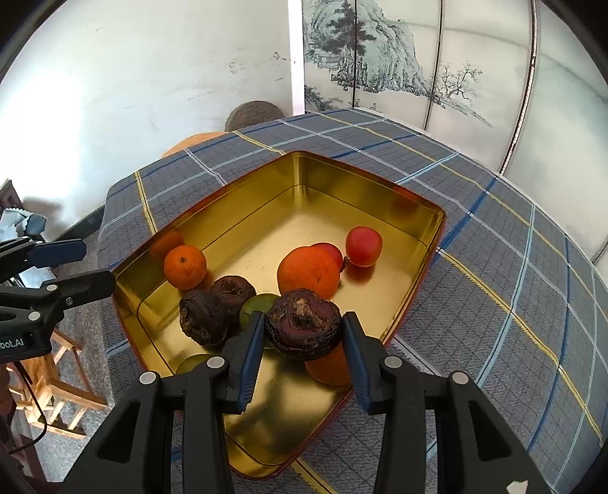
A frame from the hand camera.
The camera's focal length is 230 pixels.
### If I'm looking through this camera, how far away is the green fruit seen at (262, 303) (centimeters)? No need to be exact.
15 centimeters

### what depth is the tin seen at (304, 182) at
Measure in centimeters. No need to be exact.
27 centimeters

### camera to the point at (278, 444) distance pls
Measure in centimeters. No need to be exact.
11 centimeters

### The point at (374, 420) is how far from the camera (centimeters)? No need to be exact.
12 centimeters

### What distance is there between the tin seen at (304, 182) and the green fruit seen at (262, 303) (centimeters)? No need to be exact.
17 centimeters

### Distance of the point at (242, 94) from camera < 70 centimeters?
Nope

